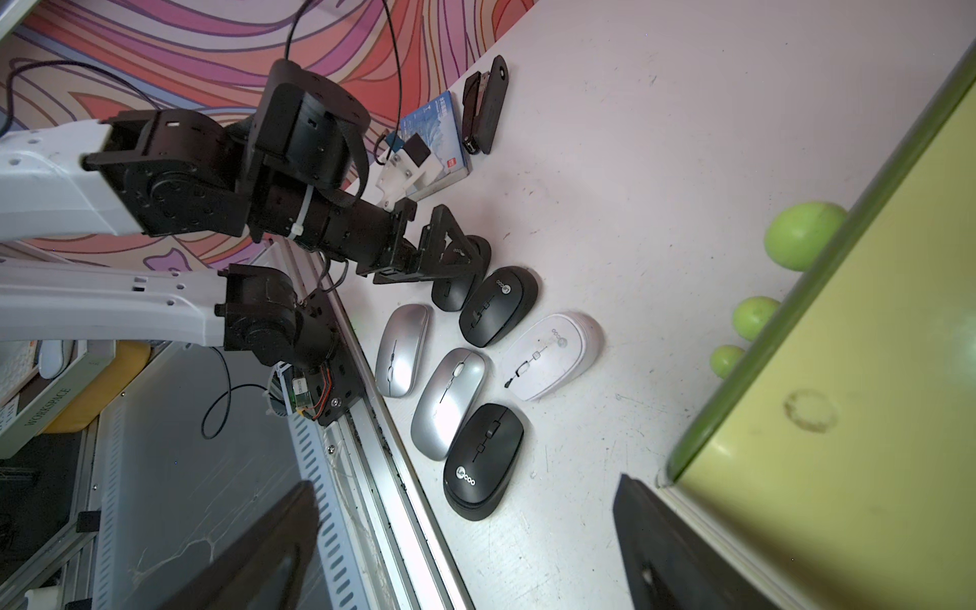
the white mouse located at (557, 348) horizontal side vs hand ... Right
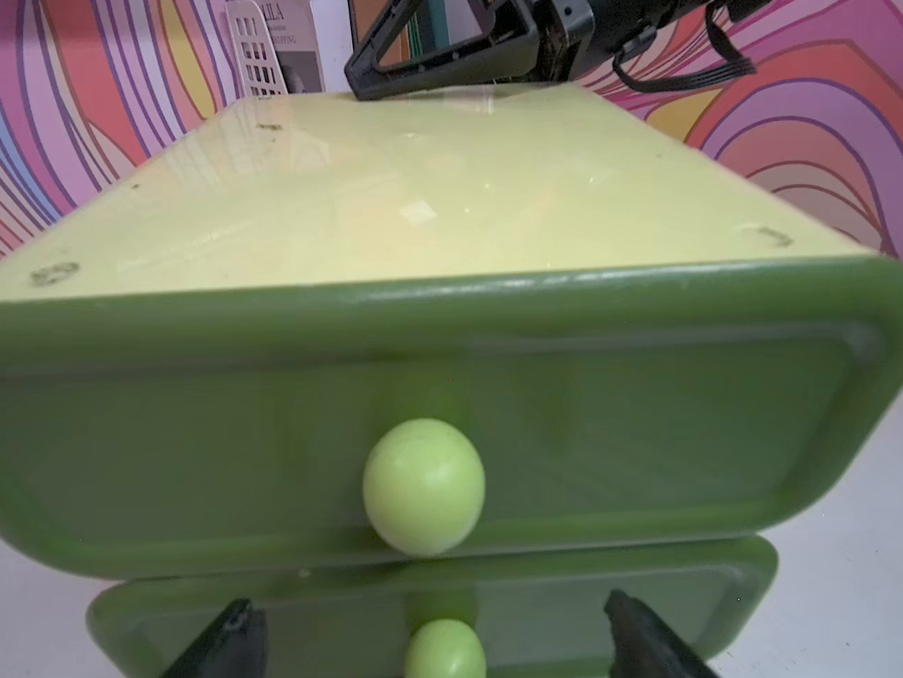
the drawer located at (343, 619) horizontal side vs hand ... Left
